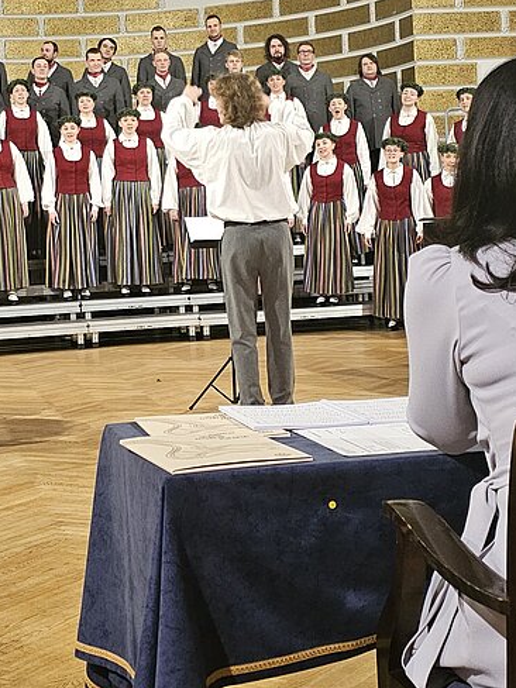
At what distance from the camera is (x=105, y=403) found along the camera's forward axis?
665 cm

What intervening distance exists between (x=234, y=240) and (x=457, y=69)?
24.2 ft

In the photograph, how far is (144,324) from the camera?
9.79 meters

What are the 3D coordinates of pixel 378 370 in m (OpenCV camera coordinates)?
(0.65, 0.14, 7.66)

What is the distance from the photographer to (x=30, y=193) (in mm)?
9924

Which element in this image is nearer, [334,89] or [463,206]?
[463,206]

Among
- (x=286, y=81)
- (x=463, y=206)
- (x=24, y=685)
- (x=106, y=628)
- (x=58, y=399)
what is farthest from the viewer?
(x=286, y=81)

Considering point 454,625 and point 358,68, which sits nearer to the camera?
point 454,625

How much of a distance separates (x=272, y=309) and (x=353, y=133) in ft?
18.2

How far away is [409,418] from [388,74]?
1121 centimetres

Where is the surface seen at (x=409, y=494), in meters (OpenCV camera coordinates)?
(0.20, 0.19, 1.86)

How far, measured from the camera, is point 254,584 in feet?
5.95

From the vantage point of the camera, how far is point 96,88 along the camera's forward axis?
10.9 m

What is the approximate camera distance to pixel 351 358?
830cm

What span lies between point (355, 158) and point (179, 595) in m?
9.26

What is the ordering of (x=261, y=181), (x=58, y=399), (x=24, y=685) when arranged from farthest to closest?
(x=58, y=399) → (x=261, y=181) → (x=24, y=685)

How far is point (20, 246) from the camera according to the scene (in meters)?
9.83

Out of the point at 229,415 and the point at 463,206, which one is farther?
the point at 229,415

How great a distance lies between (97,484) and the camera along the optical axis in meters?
2.08

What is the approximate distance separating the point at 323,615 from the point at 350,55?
11579 millimetres

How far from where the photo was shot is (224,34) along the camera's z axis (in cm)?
1345

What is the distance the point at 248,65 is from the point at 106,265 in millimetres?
3806

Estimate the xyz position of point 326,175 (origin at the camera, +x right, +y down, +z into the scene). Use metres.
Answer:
(0.51, -1.25, 10.42)
